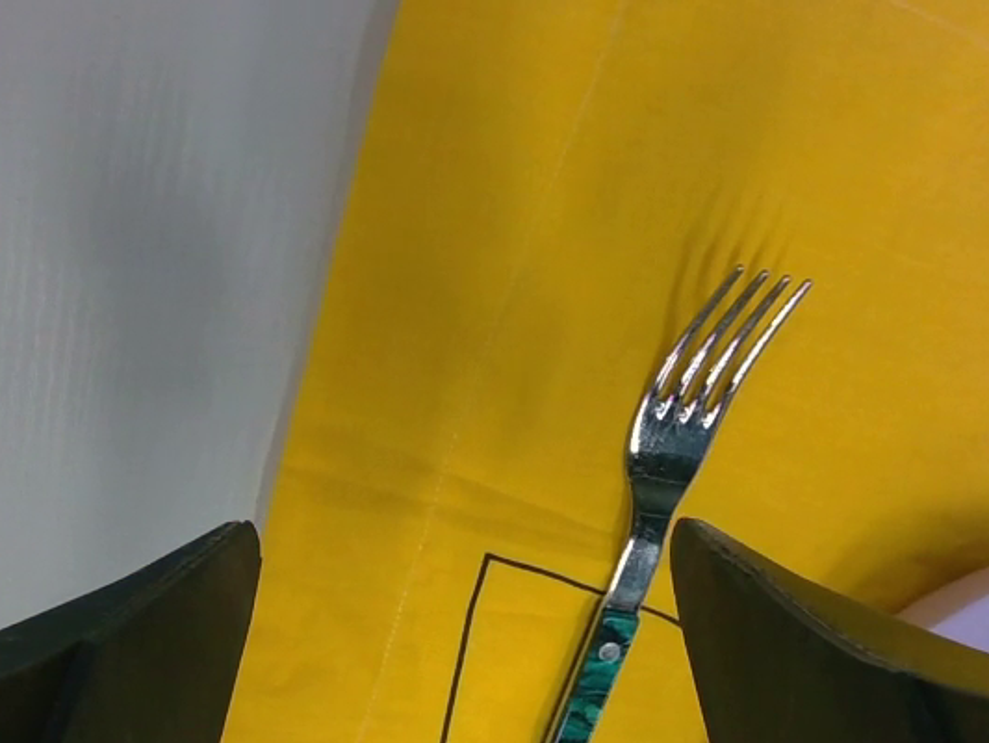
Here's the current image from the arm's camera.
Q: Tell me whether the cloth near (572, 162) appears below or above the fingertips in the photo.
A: above
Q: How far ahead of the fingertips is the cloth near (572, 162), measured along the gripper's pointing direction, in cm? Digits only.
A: 7.6
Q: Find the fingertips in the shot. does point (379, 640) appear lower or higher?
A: lower
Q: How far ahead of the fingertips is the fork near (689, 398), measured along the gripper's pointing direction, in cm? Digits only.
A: 5.2
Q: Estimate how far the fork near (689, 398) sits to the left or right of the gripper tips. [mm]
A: 60 to the right
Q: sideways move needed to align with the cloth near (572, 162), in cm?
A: 2.5 to the right
